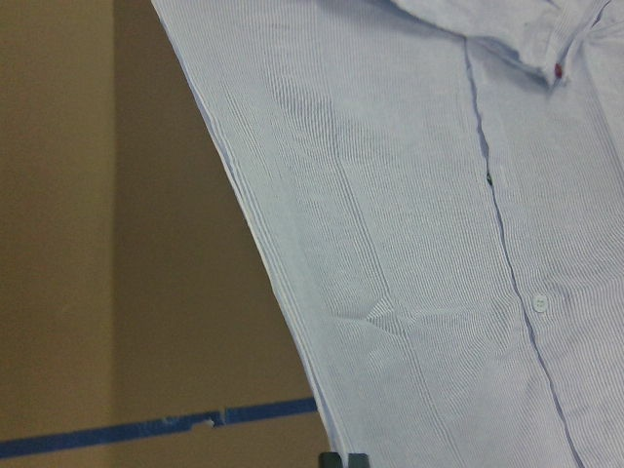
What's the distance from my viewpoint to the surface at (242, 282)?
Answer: Approx. 11.6 inches.
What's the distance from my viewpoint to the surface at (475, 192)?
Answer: Approx. 13.4 inches.
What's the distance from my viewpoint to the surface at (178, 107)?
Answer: Approx. 11.7 inches.
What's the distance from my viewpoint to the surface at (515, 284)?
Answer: Approx. 12.8 inches.
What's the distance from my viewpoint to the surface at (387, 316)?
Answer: Approx. 11.5 inches.
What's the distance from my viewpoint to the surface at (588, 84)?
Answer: Approx. 15.9 inches.
